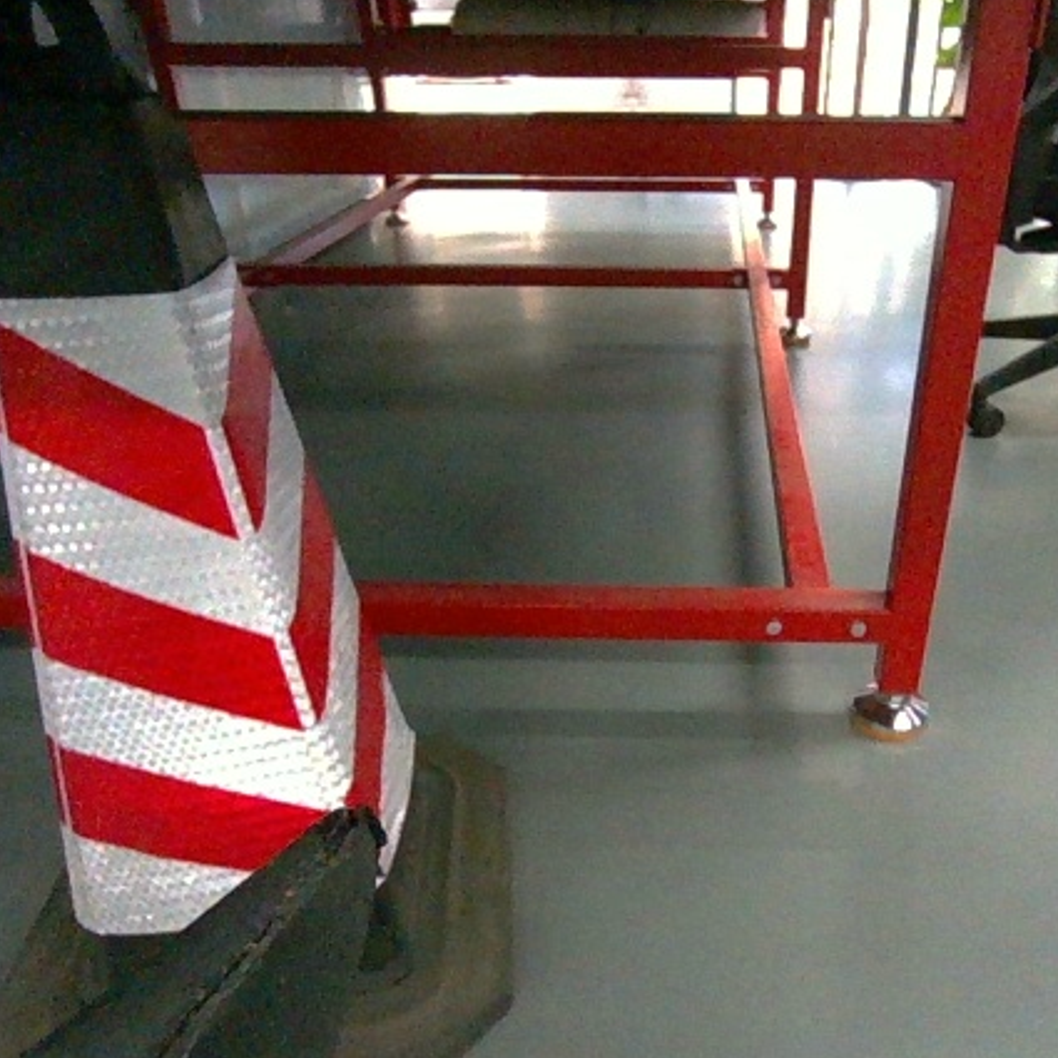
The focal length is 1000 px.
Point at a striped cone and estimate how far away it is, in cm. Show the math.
Pixel: (220, 708)
Opposite edges: (32, 622), (347, 570)
Span in the image = √((347 - 32)² + (622 - 570)²) = 319 px
Actual span ≈ 20.0 cm
Depth = focal length · actual span / span in the image = 1000 · 20.0 / 319 = 62.7 cm
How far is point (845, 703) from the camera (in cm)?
106.5
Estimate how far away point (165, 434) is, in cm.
55.1
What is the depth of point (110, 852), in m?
0.65
